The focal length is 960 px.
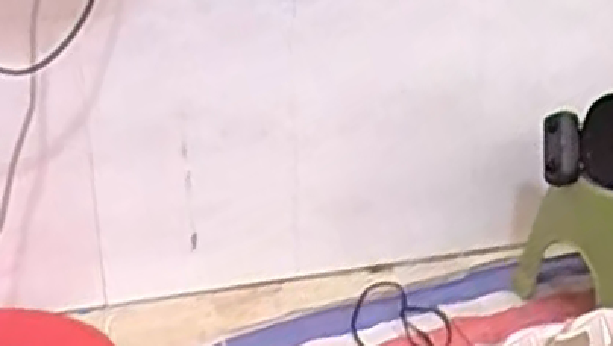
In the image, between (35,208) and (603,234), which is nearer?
(603,234)

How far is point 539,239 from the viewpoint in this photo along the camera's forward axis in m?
1.461

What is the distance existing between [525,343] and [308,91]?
75.1cm

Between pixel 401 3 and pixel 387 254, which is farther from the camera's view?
pixel 387 254

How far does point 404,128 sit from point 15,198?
64.5 centimetres

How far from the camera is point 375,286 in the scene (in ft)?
5.160

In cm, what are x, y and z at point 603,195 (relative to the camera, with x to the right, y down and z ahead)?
(41.8, 3.1, 133.7)

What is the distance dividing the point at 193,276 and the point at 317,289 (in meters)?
0.219

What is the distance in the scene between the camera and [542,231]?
1.449 metres

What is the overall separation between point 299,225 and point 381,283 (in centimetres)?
19.1

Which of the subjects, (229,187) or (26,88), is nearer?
(26,88)

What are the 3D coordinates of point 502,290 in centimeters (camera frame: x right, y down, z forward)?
(31.1, 18.6, 151.2)

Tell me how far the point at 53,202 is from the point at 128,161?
138mm

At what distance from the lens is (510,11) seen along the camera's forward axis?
4.961 feet

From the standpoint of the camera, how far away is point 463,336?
145.9cm

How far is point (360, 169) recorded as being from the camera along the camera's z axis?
5.398 ft

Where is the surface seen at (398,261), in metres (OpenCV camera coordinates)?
(0.158, 0.152, 1.646)

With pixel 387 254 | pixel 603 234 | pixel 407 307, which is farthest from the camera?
pixel 387 254

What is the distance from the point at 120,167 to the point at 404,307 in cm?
50.4

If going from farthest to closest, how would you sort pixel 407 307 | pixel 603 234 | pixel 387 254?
pixel 387 254
pixel 407 307
pixel 603 234

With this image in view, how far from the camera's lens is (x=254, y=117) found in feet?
5.184

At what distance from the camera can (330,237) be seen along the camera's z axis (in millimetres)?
1690

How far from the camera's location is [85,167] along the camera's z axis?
1523mm
